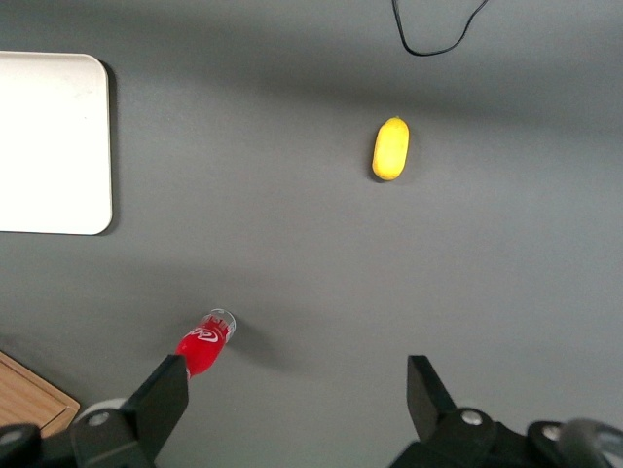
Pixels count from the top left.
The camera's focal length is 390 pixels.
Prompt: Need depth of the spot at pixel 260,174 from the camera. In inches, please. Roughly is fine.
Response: roughly 22 inches

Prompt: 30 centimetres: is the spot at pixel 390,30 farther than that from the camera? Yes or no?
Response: yes

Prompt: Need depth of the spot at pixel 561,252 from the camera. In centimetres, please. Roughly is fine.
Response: roughly 59 centimetres

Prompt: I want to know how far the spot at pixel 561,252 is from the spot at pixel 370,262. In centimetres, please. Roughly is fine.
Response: roughly 29 centimetres

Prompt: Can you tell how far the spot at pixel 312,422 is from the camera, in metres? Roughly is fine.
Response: roughly 0.63 metres

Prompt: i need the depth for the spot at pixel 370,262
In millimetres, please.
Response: roughly 588 millimetres

